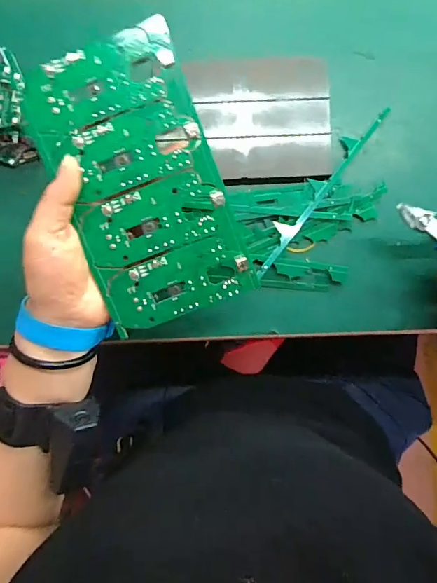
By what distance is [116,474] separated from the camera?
1.130 feet

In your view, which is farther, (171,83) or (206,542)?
(206,542)

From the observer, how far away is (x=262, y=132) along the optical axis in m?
0.352

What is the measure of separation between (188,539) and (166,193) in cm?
27.0

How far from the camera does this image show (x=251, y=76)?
35.0cm

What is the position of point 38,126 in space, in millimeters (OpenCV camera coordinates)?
(-120, -111, 277)

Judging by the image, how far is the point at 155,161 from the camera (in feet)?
0.931

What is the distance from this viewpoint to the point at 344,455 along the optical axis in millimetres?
363

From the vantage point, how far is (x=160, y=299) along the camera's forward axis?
29.9 centimetres

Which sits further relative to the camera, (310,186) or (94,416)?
(310,186)

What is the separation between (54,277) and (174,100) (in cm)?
14.2

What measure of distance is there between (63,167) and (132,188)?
0.047 metres

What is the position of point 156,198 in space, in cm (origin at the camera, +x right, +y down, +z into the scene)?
(-4.3, -6.5, 28.8)

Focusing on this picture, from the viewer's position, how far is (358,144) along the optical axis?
1.184 ft

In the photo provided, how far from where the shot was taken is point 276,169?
0.357 metres

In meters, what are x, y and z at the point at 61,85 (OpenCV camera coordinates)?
(-0.104, -0.137, 0.275)

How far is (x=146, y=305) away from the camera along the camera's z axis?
0.300m

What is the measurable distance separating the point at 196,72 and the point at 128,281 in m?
0.193

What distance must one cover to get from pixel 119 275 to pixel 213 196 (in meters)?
0.087

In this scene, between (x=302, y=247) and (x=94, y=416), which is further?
(x=302, y=247)

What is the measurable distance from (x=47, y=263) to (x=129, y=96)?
0.408ft
